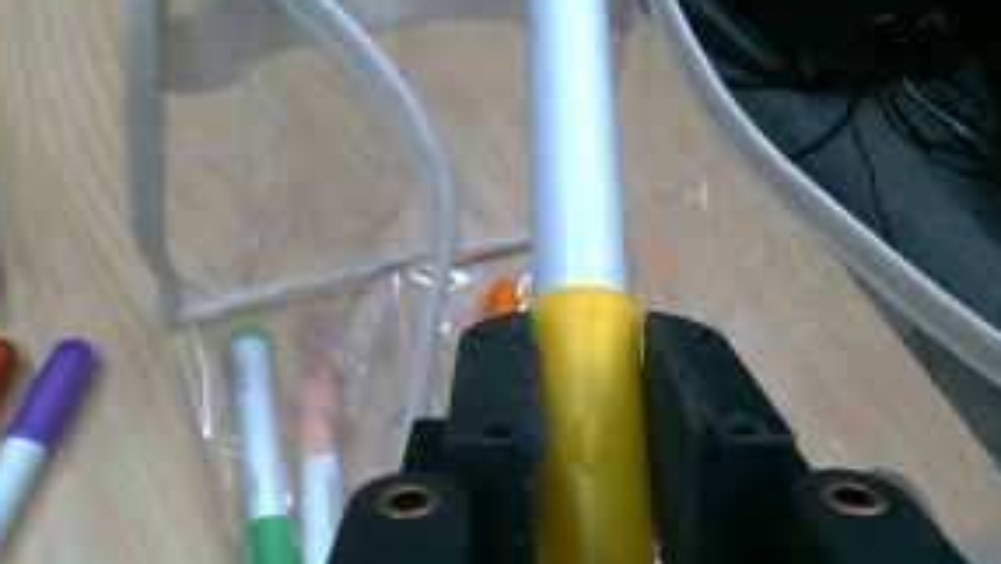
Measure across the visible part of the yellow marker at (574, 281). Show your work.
Physical size ≈ 1.3 cm
Edges: (536, 283), (623, 280)
Apparent size = √((623 - 536)² + (283 - 280)²) = 87 px
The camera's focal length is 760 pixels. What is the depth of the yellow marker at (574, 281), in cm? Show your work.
Depth = focal length × physical size / apparent size = 760 × 1.3 / 87 = 11.4 cm
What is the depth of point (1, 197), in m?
0.35
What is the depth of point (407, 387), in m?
0.35
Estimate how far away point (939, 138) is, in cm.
178.6
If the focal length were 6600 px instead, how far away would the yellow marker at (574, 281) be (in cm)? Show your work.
Depth = focal length × physical size / apparent size = 6600 × 1.3 / 87 = 98.6 cm
